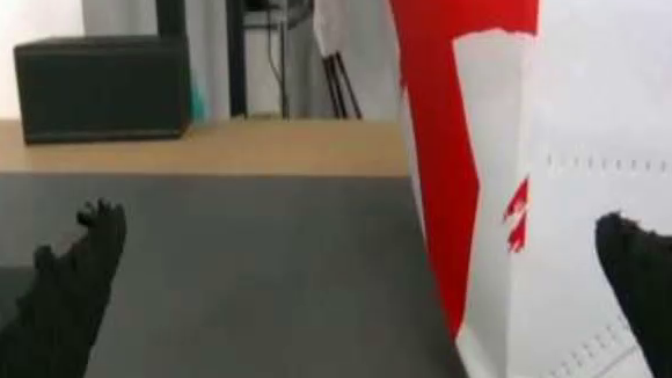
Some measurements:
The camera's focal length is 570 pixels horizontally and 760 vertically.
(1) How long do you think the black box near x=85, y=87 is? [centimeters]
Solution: 21.1 centimeters
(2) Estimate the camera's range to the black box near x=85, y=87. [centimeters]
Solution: 71.2 centimeters
